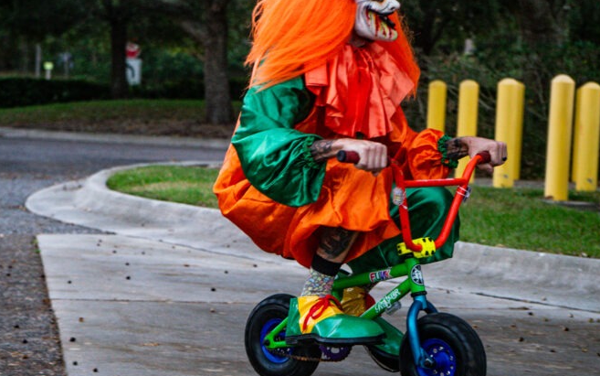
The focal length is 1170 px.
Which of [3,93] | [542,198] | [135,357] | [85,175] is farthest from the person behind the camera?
[3,93]

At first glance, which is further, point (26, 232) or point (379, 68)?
point (26, 232)

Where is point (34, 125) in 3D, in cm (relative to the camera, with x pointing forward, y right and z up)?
(2663, -605, 141)

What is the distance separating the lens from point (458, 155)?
14.7ft

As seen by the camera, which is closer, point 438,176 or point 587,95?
point 438,176

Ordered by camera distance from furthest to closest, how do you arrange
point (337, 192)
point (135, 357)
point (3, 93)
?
point (3, 93) > point (135, 357) > point (337, 192)

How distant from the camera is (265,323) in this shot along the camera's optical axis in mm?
4733

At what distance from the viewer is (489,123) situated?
1450 centimetres

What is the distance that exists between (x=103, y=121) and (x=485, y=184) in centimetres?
1572

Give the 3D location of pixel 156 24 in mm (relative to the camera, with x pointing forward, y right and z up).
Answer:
(36132, -4427, 5047)

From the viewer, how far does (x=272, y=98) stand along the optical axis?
4.28 m

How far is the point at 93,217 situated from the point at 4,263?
2.97 metres

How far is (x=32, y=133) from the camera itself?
24779mm

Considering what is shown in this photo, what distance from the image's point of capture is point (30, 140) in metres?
23.0

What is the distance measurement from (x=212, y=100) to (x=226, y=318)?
67.6ft

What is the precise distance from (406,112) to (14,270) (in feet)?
28.9

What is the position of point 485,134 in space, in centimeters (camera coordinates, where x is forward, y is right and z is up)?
(1461, 230, 66)

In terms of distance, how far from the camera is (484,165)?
14.7 ft

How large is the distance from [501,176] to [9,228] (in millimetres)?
5321

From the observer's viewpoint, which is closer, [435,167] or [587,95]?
[435,167]

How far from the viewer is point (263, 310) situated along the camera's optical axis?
15.5ft

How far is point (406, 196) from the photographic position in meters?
4.42

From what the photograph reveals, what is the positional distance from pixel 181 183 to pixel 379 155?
28.3 ft
